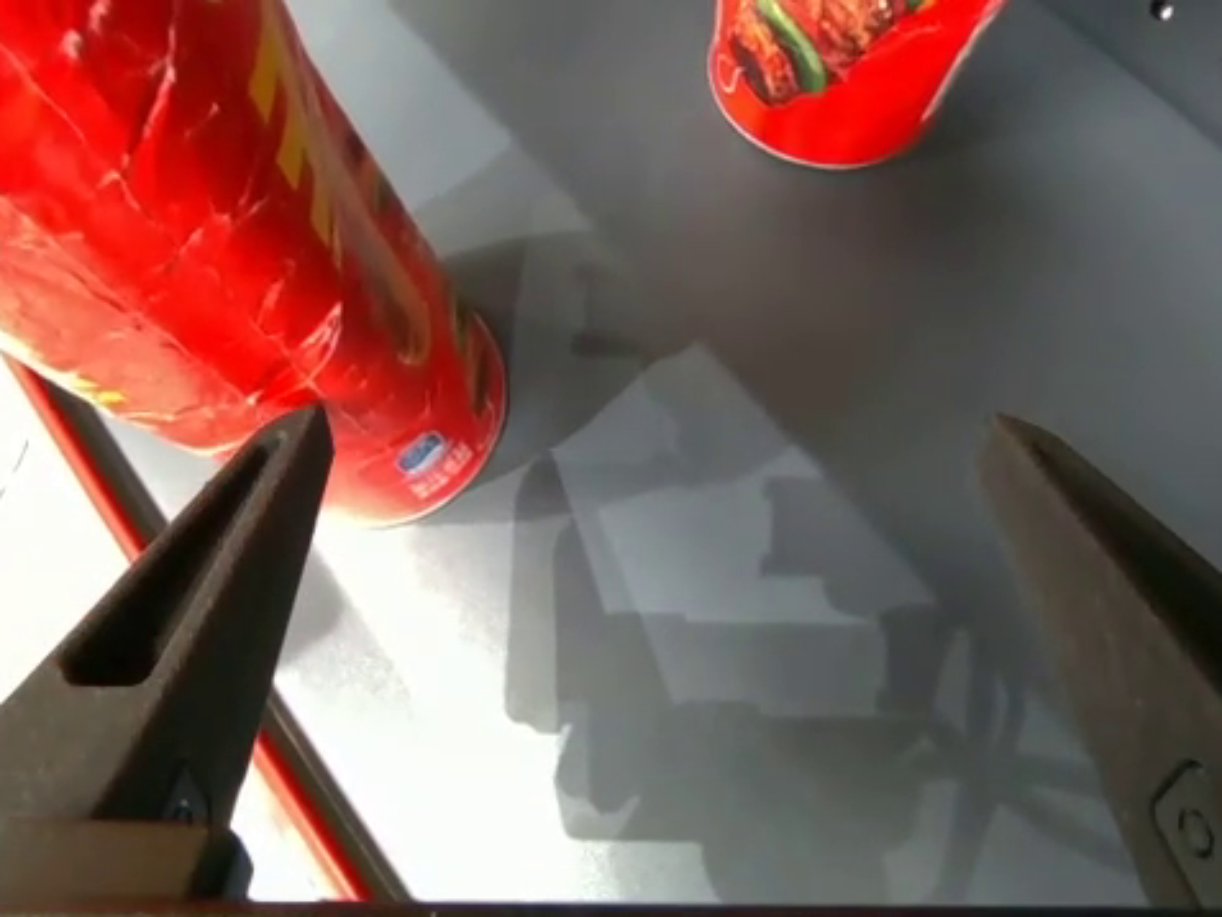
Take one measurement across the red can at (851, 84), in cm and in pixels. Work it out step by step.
Actual span ≈ 6.6 cm
Edges: (713, 84), (949, 84)
Span in the image = 949 - 713 = 236 px
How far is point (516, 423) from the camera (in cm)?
23.3
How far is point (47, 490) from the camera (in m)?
0.25
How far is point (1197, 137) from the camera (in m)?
0.25
